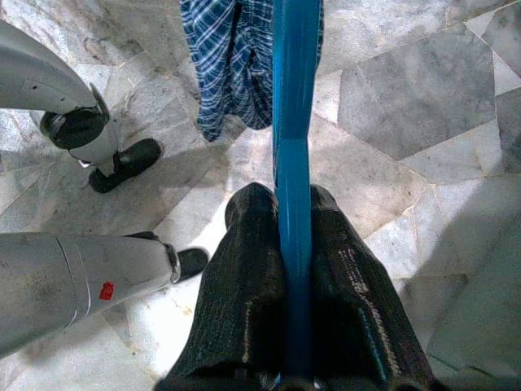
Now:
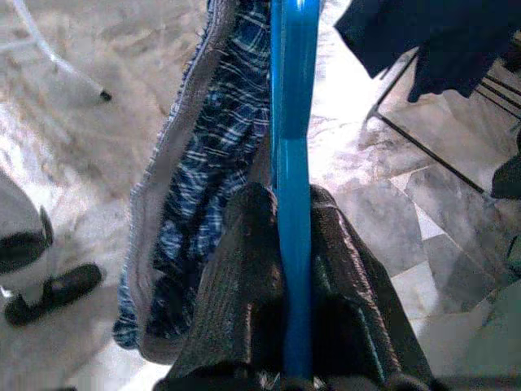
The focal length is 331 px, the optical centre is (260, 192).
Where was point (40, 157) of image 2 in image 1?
[80, 35]
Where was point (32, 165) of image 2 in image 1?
[75, 44]
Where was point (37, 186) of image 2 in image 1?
[86, 67]
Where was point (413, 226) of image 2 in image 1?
[485, 79]
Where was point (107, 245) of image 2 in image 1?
[161, 121]
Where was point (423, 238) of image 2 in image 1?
[496, 93]
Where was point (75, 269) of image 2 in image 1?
[136, 143]
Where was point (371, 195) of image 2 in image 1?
[438, 45]
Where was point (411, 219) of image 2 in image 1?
[484, 72]
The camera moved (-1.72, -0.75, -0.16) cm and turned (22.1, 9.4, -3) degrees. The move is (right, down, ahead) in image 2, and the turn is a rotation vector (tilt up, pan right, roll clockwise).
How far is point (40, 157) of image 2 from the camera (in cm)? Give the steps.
Match in image 1: (80, 35)
Lens distortion: small
Without the rotation = (80, 35) rotated by (-22.1, -9.4, 3) degrees = (32, 155)
Parallax in x = 32 - 40 = -8 px, too small to triangulate
Depth ~ 89.2 cm
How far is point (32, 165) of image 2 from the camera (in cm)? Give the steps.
Match in image 1: (75, 44)
Lens distortion: small
Without the rotation = (75, 44) rotated by (-22.1, -9.4, 3) degrees = (24, 162)
Parallax in x = 24 - 32 = -8 px, too small to triangulate
Depth ~ 87.3 cm
